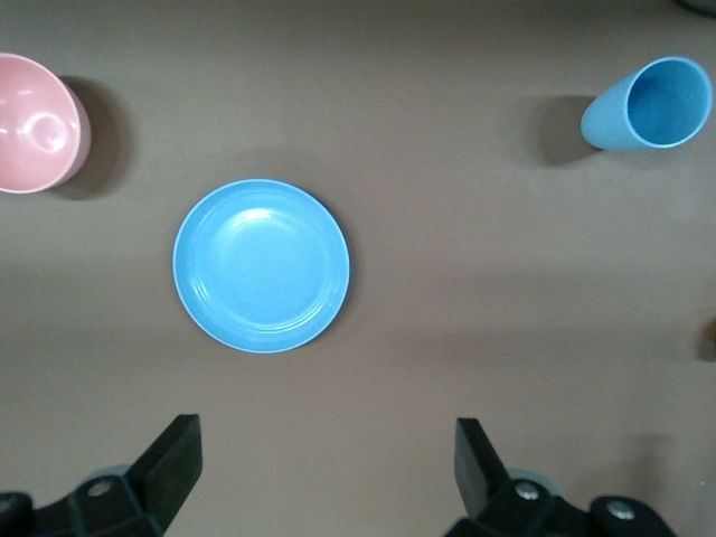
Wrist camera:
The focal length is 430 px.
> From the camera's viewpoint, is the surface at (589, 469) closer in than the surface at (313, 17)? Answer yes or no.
No
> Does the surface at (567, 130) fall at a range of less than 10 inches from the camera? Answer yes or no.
No
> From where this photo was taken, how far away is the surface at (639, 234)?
19.9 inches
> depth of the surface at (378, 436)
21.4 inches
